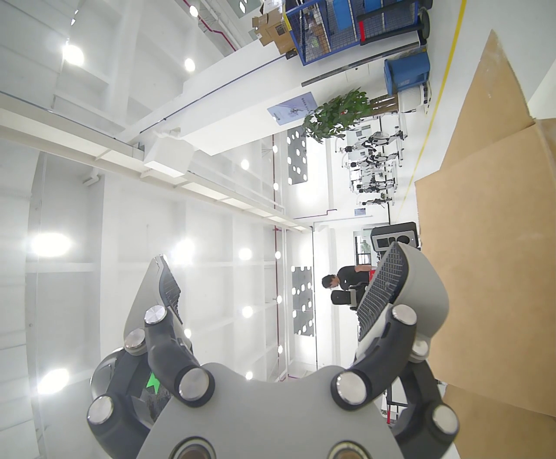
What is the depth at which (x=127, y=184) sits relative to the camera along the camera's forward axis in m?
5.55

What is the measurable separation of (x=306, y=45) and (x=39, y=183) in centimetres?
642.6

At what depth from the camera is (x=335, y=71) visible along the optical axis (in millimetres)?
2867

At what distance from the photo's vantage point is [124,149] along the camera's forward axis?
480.4cm

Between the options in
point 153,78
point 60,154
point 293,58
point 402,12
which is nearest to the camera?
point 402,12

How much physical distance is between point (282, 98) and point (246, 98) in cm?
69.8

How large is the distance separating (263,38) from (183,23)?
6414 millimetres

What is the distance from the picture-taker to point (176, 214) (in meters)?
6.41

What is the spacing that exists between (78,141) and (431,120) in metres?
6.48

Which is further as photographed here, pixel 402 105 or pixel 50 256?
pixel 50 256

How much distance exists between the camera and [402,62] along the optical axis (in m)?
2.71

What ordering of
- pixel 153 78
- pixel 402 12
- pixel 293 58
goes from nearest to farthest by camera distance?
pixel 402 12
pixel 293 58
pixel 153 78

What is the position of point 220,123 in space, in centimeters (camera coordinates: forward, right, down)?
(399.7, -101.9, -205.0)

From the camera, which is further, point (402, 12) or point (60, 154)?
point (60, 154)

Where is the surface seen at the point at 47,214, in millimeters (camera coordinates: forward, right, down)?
(4754, -5340, -402)

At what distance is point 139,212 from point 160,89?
12.737ft

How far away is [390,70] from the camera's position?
2.79m

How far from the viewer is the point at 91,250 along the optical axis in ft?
16.95

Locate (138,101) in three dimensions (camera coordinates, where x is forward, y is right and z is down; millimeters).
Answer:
(5800, -3848, -3674)

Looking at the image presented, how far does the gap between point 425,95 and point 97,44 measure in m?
8.46

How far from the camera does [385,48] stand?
267.2 cm

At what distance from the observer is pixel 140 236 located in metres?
5.64

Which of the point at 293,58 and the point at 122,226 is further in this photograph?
the point at 122,226
